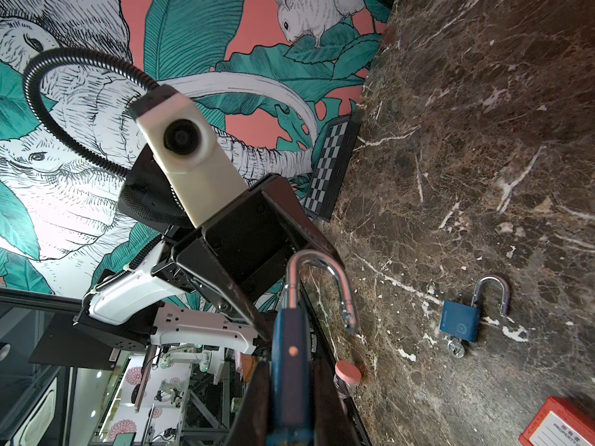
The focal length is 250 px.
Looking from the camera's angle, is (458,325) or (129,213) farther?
(458,325)

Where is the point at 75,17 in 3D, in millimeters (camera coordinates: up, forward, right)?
(410, 527, -472)

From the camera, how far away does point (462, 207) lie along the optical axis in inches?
12.97

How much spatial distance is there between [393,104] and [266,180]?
1.474 ft

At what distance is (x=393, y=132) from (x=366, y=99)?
189 mm

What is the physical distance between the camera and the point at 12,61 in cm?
51.9

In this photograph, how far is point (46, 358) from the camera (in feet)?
2.375

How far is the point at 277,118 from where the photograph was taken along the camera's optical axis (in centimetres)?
69.6

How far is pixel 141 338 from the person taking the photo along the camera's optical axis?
0.416 metres

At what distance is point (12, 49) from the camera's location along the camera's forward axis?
514 millimetres

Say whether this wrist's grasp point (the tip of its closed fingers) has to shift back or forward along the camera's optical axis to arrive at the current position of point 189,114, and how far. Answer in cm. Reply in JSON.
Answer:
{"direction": "forward", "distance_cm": 4.9}

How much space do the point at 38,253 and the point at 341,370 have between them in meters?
0.832

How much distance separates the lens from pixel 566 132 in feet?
0.827

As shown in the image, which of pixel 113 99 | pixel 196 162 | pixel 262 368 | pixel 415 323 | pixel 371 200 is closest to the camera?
pixel 262 368

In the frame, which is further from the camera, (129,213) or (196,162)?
(129,213)

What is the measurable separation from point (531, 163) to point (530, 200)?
0.039 metres

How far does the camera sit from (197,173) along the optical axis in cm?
15.9

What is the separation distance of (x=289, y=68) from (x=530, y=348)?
69.1cm

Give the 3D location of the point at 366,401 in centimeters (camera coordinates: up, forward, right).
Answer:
(-26.3, 38.9, 10.9)

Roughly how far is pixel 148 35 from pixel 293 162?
443 mm

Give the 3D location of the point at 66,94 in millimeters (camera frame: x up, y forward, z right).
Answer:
(276, 561, -530)

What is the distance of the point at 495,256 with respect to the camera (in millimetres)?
279

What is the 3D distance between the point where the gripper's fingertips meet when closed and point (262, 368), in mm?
16

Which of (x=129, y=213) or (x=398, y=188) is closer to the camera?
(x=129, y=213)

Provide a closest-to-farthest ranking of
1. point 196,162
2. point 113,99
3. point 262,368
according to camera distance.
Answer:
1. point 262,368
2. point 196,162
3. point 113,99

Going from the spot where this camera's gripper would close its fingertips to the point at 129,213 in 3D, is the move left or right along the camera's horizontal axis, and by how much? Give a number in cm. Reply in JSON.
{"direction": "left", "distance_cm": 16.2}

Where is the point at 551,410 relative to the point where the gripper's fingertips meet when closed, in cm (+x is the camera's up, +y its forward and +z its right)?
(-8.1, 10.2, 20.0)
